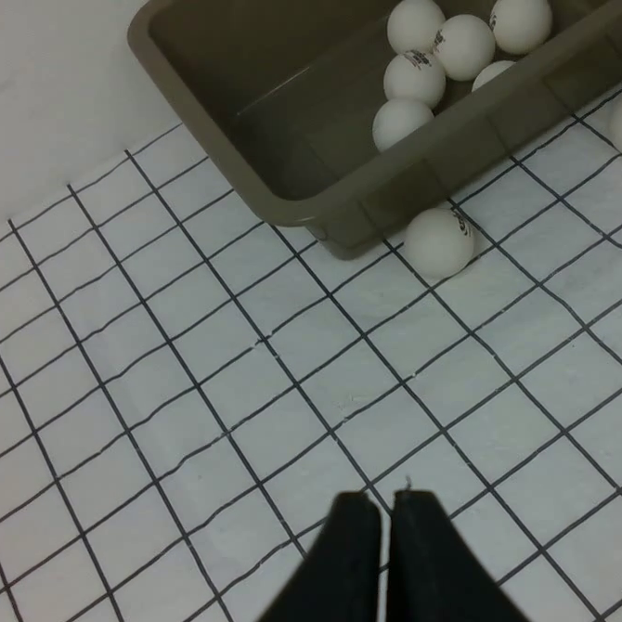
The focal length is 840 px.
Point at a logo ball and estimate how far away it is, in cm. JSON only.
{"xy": [438, 242], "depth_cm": 46.9}
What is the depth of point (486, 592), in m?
0.09
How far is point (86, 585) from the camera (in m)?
0.44
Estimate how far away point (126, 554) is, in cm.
44.5
